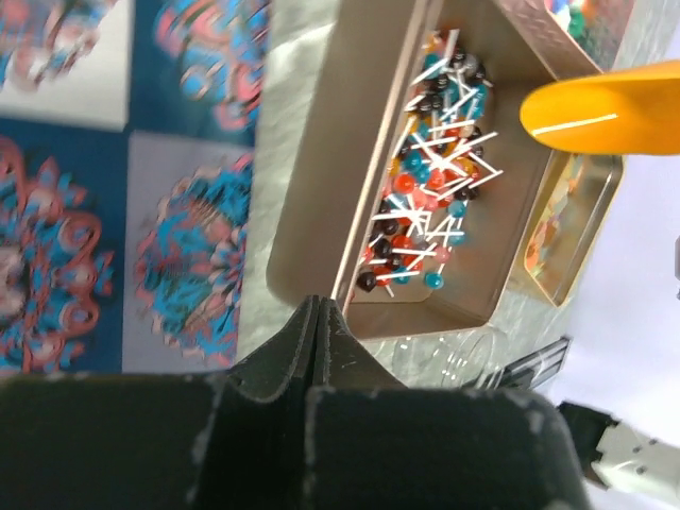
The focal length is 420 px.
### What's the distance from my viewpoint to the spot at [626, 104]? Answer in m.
0.257

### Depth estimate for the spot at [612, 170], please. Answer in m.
0.477

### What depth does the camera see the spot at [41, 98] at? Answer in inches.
5.5

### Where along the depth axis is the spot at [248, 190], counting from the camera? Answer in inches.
7.8

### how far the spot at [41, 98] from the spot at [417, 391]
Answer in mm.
164

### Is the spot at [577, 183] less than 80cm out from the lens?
yes

